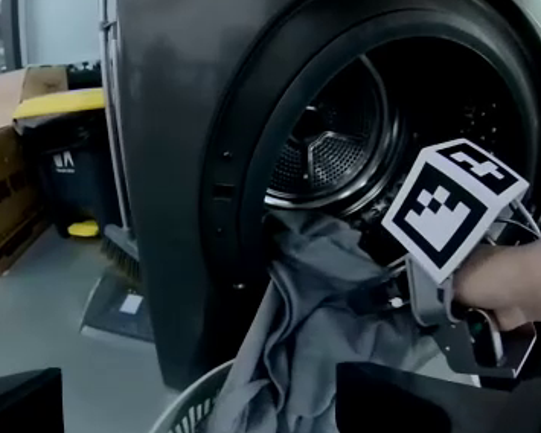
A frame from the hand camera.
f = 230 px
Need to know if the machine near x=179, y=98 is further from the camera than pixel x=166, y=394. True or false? False.
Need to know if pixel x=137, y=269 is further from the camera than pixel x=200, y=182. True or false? True.
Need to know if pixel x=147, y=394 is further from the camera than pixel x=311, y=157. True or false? False.
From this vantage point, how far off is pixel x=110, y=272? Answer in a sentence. It's 541 mm away.
